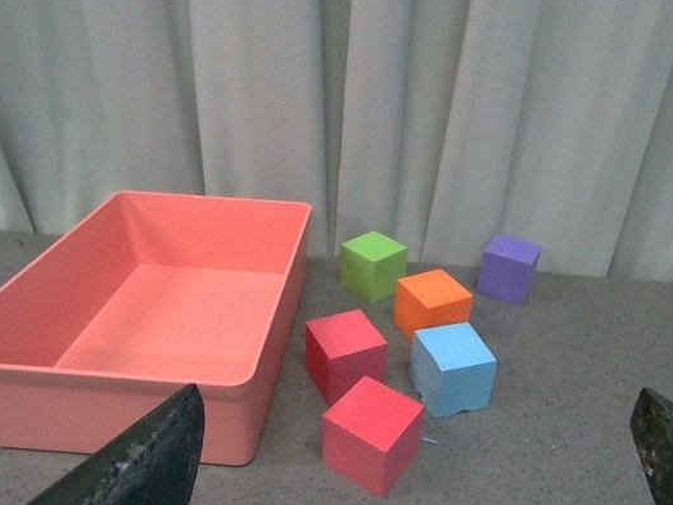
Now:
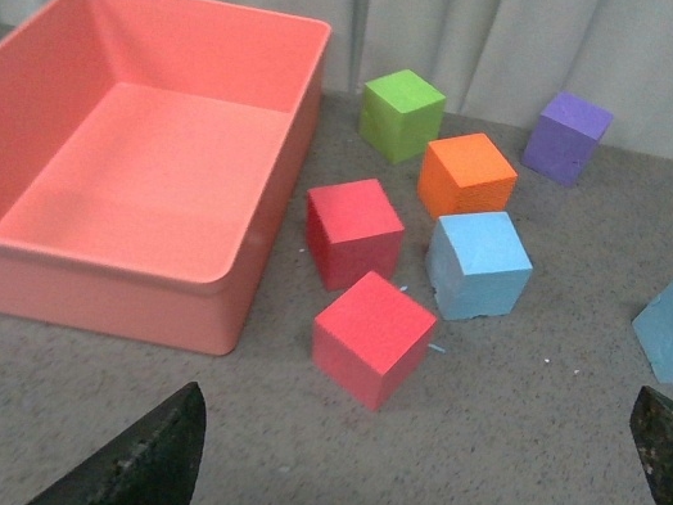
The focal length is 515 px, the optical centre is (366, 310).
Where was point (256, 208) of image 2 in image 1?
[268, 332]
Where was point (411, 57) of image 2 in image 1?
[375, 223]
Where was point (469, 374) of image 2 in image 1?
[461, 459]
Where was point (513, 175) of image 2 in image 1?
[469, 296]
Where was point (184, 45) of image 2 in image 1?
[194, 231]
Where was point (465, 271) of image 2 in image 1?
[442, 368]
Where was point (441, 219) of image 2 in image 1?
[416, 332]
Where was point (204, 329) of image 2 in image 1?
[230, 436]
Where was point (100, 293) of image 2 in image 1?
[143, 412]
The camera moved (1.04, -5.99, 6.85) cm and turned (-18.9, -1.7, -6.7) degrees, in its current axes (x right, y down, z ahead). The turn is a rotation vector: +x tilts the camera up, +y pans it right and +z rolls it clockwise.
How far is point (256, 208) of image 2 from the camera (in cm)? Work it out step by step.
Match in image 1: (268, 332)
Lens distortion: small
With the camera's turn undone = (268, 332) rotated by (18.9, 1.7, 6.7) degrees = (288, 147)
Disparity in y = 147 - 208 = -61 px
Pixels from centre = 147 - 310 = -163 px
Depth = (focal length × move down - pixels from centre × move ahead) / disparity = (515 × (-5.99) - (-163) × 6.85) / (-61) = (-3084.85 - (-1116.55)) / (-61) = -1968.3 / (-61) = 32.3 cm
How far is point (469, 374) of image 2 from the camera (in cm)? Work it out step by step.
Match in image 1: (461, 459)
Lens distortion: small
With the camera's turn undone = (461, 459) rotated by (18.9, 1.7, 6.7) degrees = (465, 296)
Disparity in y = 296 - 374 = -78 px
Pixels from centre = 296 - 310 = -14 px
Depth = (focal length × move down - pixels from centre × move ahead) / disparity = (515 × (-5.99) - (-14) × 6.85) / (-78) = (-3084.85 - (-95.9)) / (-78) = -2988.95 / (-78) = 38.3 cm
